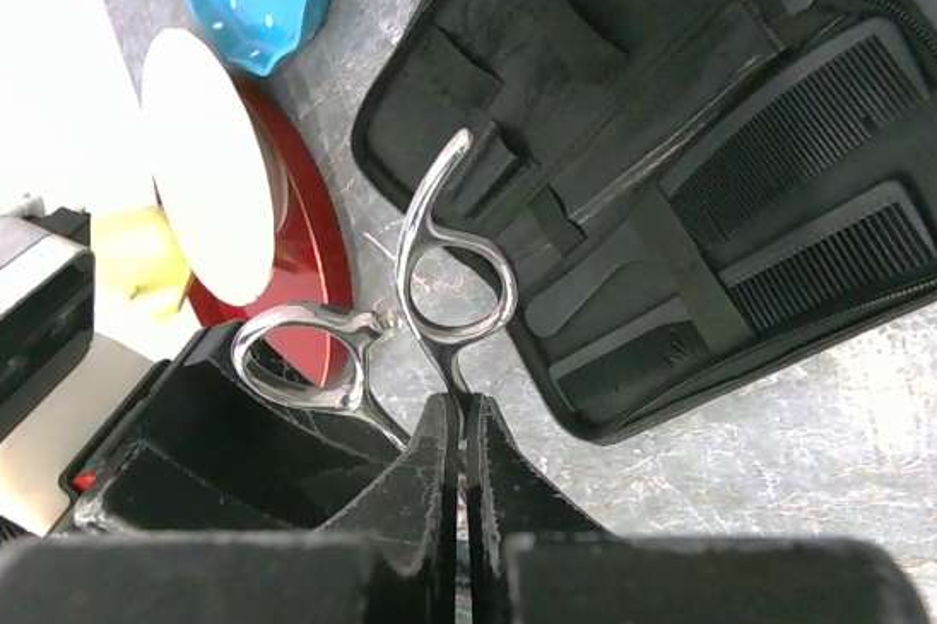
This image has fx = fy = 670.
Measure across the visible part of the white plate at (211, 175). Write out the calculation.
Physical span ≈ 20.3 cm
Edge pixels: (163, 32), (252, 299)
Apparent span = √((252 - 163)² + (299 - 32)²) = 281 px
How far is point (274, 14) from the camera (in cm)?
43.0
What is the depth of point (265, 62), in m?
0.436
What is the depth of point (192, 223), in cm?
56.8
